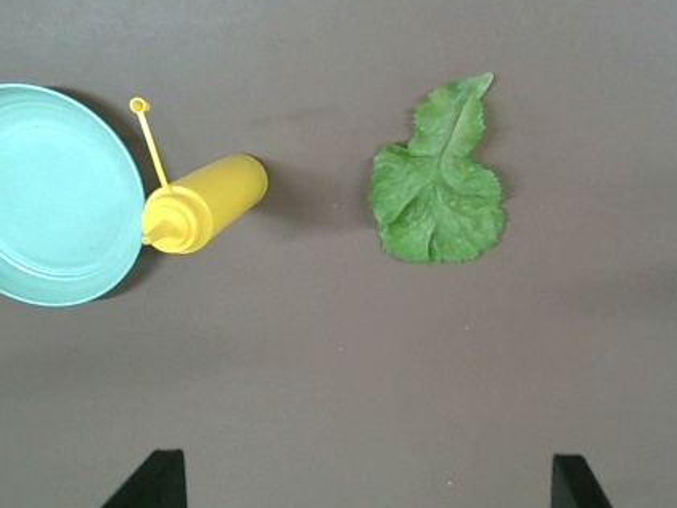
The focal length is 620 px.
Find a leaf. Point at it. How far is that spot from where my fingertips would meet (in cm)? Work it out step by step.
Where the fingertips would meet: at (374, 468), depth ≈ 16.4 cm
Leaf: at (434, 200), depth ≈ 53.2 cm
Forward = object depth − fingertip depth = 53.2 − 16.4 = 36.8 cm
Right of the fingertips ≈ 2.7 cm
Down from the fingertips ≈ -9.6 cm
Distance = √(forward² + right² + down²) = √(36.8² + 2.7² + (-9.6)²) = 38.1 cm
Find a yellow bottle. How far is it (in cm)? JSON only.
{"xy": [192, 208], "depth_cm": 40.7}
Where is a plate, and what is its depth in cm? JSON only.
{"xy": [31, 182], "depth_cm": 55.4}
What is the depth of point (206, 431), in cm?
62.5
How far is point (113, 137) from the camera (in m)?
0.521
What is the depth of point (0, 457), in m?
0.651
